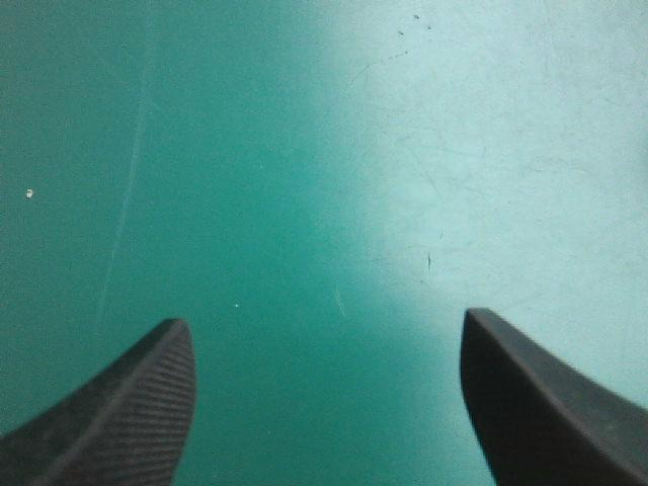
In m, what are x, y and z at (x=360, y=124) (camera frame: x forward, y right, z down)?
(0.289, 0.024, -0.054)

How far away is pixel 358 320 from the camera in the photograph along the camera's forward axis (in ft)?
0.89

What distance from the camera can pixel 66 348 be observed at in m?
0.29

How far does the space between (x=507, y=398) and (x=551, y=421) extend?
0.67 inches

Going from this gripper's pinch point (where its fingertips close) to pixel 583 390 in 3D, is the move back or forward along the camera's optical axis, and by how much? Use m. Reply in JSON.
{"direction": "back", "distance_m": 0.040}

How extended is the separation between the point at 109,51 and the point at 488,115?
0.763ft

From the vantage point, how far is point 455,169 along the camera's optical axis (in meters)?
0.28

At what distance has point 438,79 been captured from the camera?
0.29 metres

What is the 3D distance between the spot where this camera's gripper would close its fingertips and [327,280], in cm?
15.7

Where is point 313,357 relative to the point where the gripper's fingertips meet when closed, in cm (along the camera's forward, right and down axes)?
(15.2, -0.5, 4.5)

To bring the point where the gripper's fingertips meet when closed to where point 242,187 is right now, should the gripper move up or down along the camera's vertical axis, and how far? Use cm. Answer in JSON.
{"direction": "up", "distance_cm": 4.9}

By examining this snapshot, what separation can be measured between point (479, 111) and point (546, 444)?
23.2 centimetres

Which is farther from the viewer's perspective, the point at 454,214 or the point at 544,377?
the point at 454,214

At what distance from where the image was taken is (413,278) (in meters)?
0.27

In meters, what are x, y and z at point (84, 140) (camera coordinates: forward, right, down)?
(0.308, -0.144, -0.048)

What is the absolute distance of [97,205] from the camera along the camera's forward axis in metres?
0.30

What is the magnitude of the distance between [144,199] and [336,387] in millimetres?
155

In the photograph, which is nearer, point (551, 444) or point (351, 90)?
point (551, 444)

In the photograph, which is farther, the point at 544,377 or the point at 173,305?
the point at 173,305

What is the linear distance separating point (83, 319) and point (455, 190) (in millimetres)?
224

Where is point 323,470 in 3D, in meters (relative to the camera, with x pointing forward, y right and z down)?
(0.263, 0.002, 0.132)

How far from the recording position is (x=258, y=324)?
0.28 m

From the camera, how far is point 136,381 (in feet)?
0.29

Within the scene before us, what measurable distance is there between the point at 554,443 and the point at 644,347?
22.1 centimetres

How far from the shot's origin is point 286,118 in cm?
29.4
